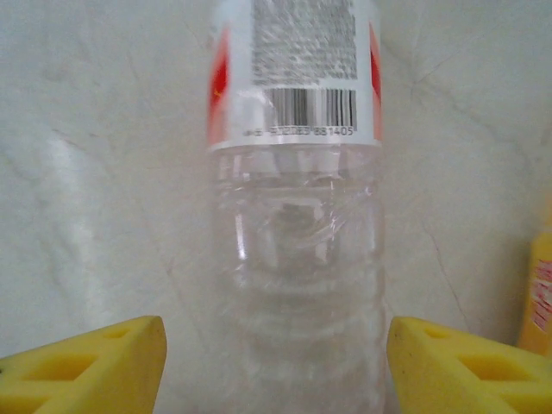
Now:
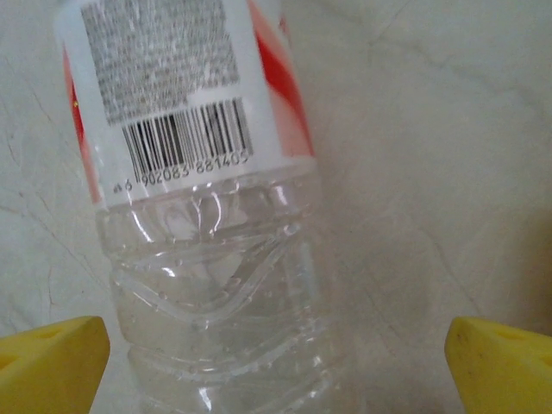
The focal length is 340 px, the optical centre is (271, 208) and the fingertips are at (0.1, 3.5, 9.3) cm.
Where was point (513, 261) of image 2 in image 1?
[490, 270]
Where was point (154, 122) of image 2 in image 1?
[291, 92]
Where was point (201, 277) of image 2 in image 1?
[298, 212]
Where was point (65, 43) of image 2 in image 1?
[229, 21]
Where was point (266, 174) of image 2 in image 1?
[361, 147]
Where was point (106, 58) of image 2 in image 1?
[264, 38]
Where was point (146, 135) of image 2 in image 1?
[282, 99]
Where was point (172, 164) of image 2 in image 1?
[298, 124]
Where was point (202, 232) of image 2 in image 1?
[308, 178]
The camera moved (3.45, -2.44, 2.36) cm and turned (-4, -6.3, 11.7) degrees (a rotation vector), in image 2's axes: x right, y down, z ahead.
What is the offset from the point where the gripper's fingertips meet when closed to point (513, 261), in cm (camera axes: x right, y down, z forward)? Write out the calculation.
Same point in image 1: (490, 270)
Lens distortion: small
Without the rotation = (490, 270) rotated by (4, 6.3, -11.7) degrees = (552, 197)
Disparity in y = 197 - 261 = -64 px
Pixels from centre = 197 - 208 = -11 px
Depth = (focal length × move down - pixels from centre × move ahead) / disparity = (340 × (-2.44) - (-11) × 2.36) / (-64) = (-829.6 - (-25.96)) / (-64) = -803.64 / (-64) = 12.6 cm
Right of the camera = (x - centre x) × depth / focal length = (513 - 271) × 12.6 / 340 = 9.0 cm
Down from the camera = (y - centre y) × depth / focal length = (261 - 208) × 12.6 / 340 = 2.0 cm
Offset = (right, down, depth) - fingertips = (9.0, 2.0, 12.6) - (0.1, 3.5, 9.3) = (8.9, -1.5, 3.3) cm
Between the fingers? no
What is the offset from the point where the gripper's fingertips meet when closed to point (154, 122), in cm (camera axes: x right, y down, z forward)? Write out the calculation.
Same point in image 1: (291, 92)
Lens distortion: small
Without the rotation = (291, 92) rotated by (4, 6.3, -11.7) degrees = (302, 58)
Disparity in x = 302 - 154 = 148 px
Pixels from centre = 302 - 271 = 31 px
Depth = (focal length × move right - pixels from centre × move ahead) / disparity = (340 × 3.45 - 31 × 2.36) / 148 = (1173 - 73.16) / 148 = 1099.84 / 148 = 7.4 cm
Right of the camera = (x - centre x) × depth / focal length = (154 - 271) × 7.4 / 340 = -2.5 cm
Down from the camera = (y - centre y) × depth / focal length = (122 - 208) × 7.4 / 340 = -1.9 cm
Offset = (right, down, depth) - fingertips = (-2.5, -1.9, 7.4) - (0.1, 3.5, 9.3) = (-2.6, -5.4, -1.9) cm
Between the fingers? no
